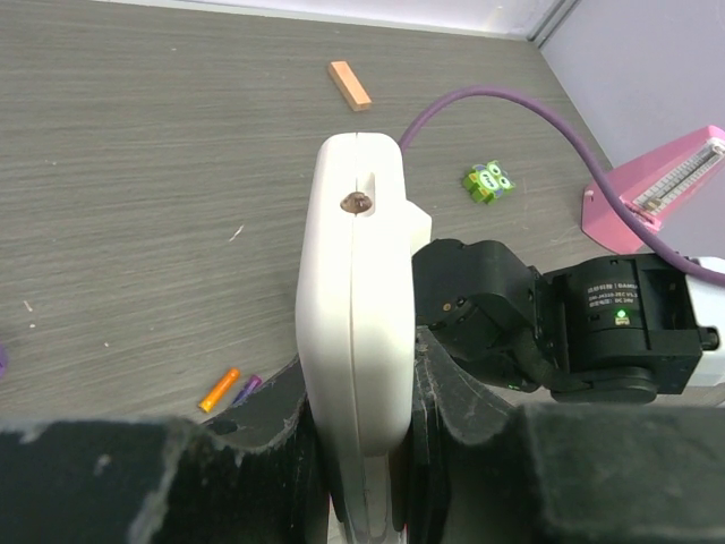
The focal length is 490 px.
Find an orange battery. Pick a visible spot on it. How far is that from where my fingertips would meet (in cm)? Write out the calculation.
Where the fingertips would meet: at (374, 333), depth ≈ 14.9 cm
Orange battery: at (230, 379), depth ≈ 42.3 cm
Ahead = object depth - fingertip depth = 42.3 - 14.9 = 27.4 cm
Right of the fingertips ≈ -13.1 cm
Down from the fingertips ≈ 7.3 cm
Total distance = sqrt(ahead^2 + right^2 + down^2) = sqrt(27.4^2 + (-13.1)^2 + 7.3^2) = 31.2 cm
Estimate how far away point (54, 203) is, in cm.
43.8
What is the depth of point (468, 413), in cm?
8.1
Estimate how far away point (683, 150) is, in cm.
63.3
